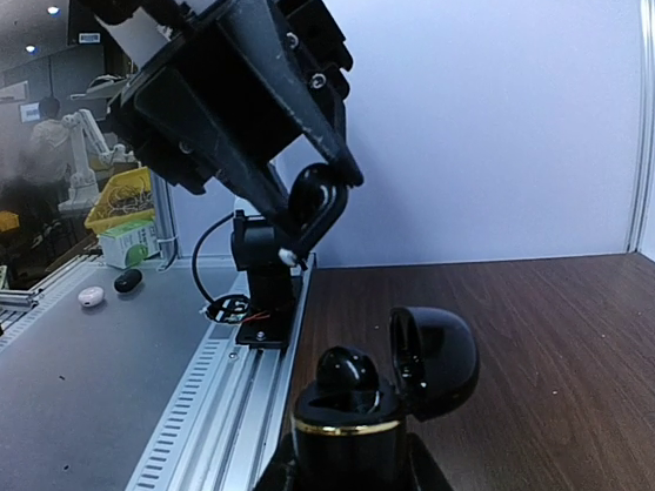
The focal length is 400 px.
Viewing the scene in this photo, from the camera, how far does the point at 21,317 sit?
561 mm

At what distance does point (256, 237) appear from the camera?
0.500 metres

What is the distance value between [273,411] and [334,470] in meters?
0.349

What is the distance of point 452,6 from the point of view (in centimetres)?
59.8

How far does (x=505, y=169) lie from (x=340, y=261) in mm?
362

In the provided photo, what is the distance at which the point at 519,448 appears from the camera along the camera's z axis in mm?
304

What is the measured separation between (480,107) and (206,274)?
1.927 ft

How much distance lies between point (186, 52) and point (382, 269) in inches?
23.72

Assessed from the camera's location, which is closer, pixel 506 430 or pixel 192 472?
pixel 192 472

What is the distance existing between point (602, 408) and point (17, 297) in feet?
3.030

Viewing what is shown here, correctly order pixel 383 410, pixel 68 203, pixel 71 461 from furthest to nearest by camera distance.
pixel 68 203
pixel 71 461
pixel 383 410

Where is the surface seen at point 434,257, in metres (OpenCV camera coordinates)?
(0.208, 0.024, 0.757)

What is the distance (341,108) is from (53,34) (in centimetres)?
358.3

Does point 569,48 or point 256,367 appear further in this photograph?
point 569,48

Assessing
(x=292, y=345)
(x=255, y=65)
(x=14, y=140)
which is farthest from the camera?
(x=14, y=140)

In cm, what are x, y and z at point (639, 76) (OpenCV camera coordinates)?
(65.1, -35.5, 60.5)

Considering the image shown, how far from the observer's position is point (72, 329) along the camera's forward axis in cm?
53.0

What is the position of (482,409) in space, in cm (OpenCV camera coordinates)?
(15.5, 16.7, 35.9)

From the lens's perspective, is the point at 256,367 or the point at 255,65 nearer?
the point at 255,65

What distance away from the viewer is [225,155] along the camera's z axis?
0.112 metres

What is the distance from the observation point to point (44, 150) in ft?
7.739

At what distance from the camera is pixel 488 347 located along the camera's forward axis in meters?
0.459

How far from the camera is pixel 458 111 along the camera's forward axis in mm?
663
